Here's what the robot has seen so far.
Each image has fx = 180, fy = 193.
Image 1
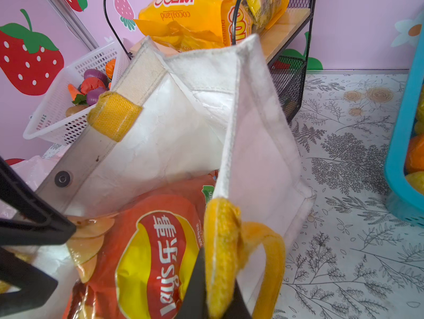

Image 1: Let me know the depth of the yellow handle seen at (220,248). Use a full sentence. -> The camera is 0.063 metres from the yellow handle seen at (220,248).
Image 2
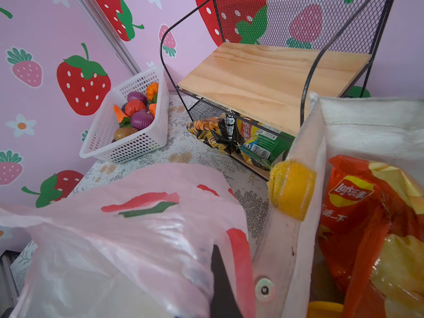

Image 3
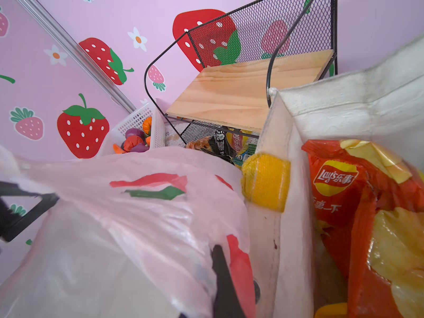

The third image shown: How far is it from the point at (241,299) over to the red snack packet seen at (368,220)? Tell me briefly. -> About 0.115 metres, straight-line.
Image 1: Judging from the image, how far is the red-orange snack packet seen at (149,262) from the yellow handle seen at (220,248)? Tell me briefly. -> Looks like 0.097 metres.
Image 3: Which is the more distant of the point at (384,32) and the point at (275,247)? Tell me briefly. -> The point at (384,32) is further.
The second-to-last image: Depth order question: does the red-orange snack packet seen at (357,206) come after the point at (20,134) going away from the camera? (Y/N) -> N
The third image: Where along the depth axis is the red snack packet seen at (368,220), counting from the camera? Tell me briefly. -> Approximately 0.132 metres.
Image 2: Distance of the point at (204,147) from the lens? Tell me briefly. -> 0.487 metres from the camera.
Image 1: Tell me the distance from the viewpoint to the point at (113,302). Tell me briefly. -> About 0.123 metres.
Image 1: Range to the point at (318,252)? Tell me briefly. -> Its depth is about 0.239 metres.
